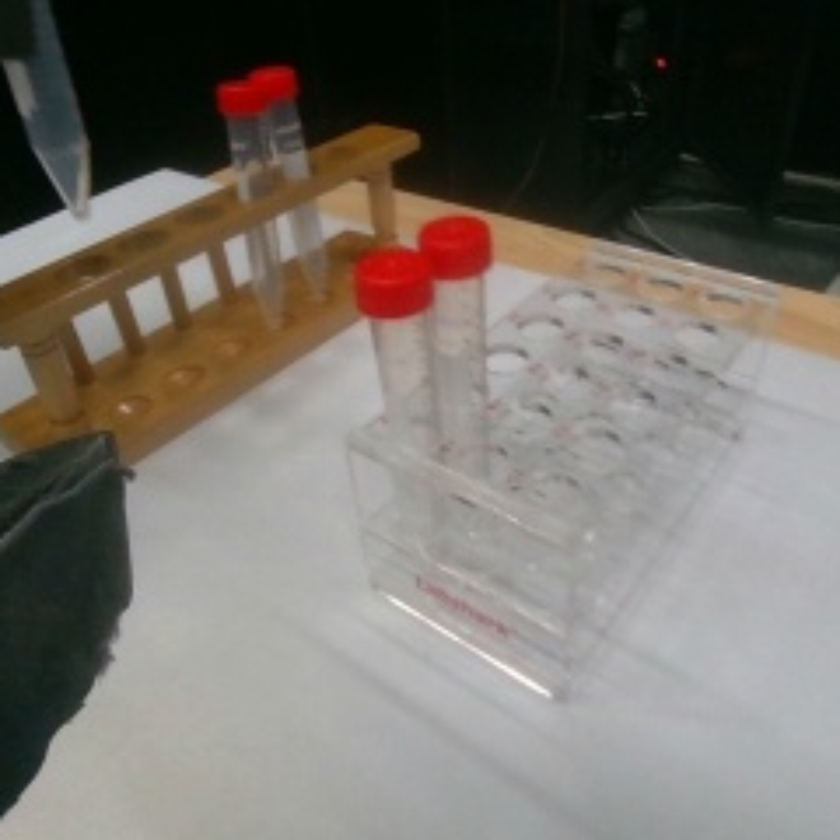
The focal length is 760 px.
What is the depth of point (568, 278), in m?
0.304
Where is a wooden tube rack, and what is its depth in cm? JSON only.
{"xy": [145, 393], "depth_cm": 35.7}
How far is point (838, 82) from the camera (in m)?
1.860
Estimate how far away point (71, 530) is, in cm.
7.7
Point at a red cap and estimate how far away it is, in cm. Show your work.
Location: (390, 271)
Edge pixels: (355, 281), (428, 281)
Apparent size = 428 - 355 = 73 px
Actual size ≈ 1.9 cm
Distance = focal length × actual size / apparent size = 760 × 1.9 / 73 = 19.8 cm
